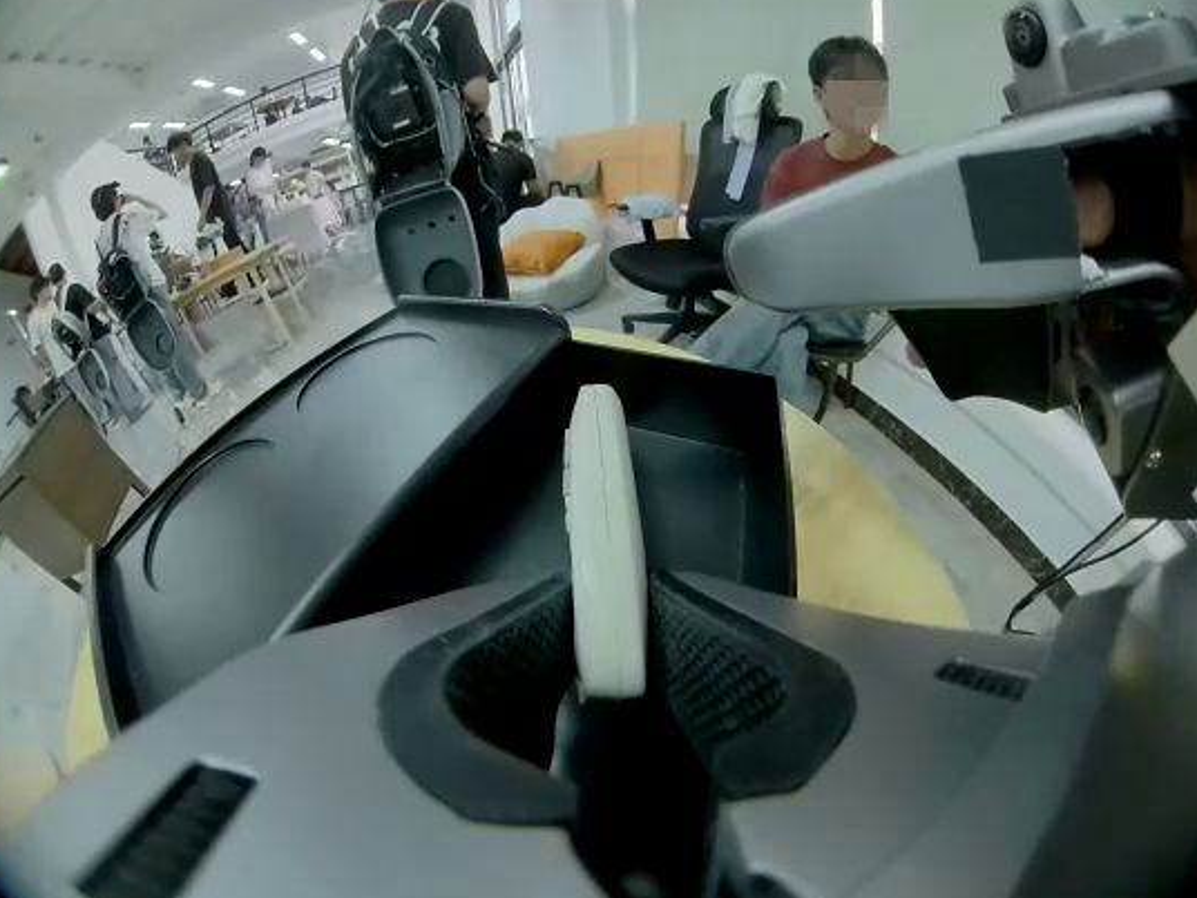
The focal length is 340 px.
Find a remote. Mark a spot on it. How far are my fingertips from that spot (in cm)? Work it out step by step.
Where the fingertips would meet: pixel (631, 568), depth: about 11.0 cm
Remote: pixel (606, 501), depth: about 9.6 cm
Ahead = object depth - fingertip depth = 9.6 - 11.0 = -1.4 cm
Right of the fingertips: about -0.9 cm
Down from the fingertips: about -2.7 cm
Total distance = sqrt(ahead^2 + right^2 + down^2) = sqrt((-1.4)^2 + (-0.9)^2 + (-2.7)^2) = 3.2 cm
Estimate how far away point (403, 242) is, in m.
0.881
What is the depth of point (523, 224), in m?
2.131
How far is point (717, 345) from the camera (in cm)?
81.0
